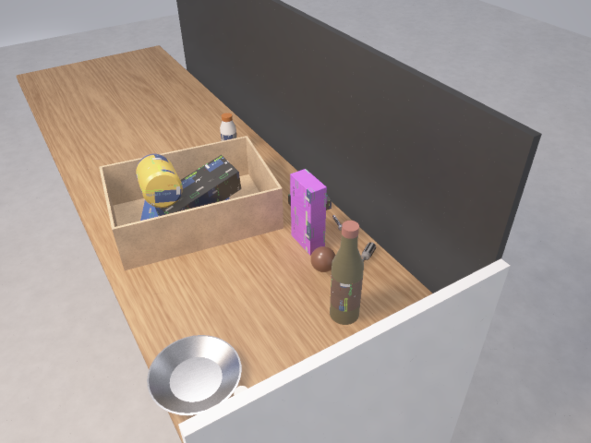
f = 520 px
> Is the box located at 206,186 set back farther from the camera than the bottle located at 346,277? Return a boolean.
True
> Which object has the greater depth, pixel 200,174 or pixel 153,394?
Pixel 200,174
> How far are the jar located at 158,181 and the bottle located at 346,277 from each other?
0.473 meters
> Let me know the depth of the ball located at 322,258.
1.122 meters
> Check if the jar located at 158,181 is closer to camera than pixel 118,216. Return a boolean.
True
